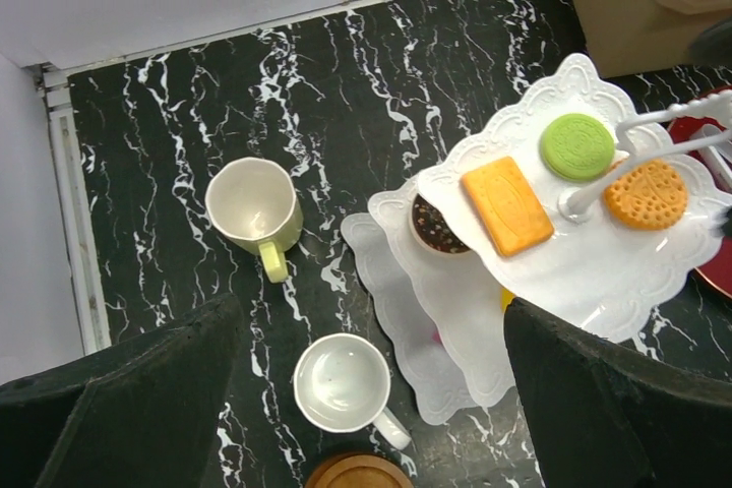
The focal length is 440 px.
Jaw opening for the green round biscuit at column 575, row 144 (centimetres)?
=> About 4.4 centimetres, judging by the image.
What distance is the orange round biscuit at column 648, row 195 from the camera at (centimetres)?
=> The camera is 25.8 centimetres from the orange round biscuit at column 648, row 195.
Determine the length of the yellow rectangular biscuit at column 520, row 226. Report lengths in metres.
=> It measures roughly 0.054 metres.
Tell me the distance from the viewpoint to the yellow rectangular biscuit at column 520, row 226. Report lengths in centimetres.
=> Close to 25.3 centimetres.
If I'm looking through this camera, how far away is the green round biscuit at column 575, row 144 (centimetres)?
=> About 26.9 centimetres from the camera.
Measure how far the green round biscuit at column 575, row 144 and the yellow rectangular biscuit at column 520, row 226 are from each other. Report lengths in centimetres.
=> Best guess: 6.6 centimetres.
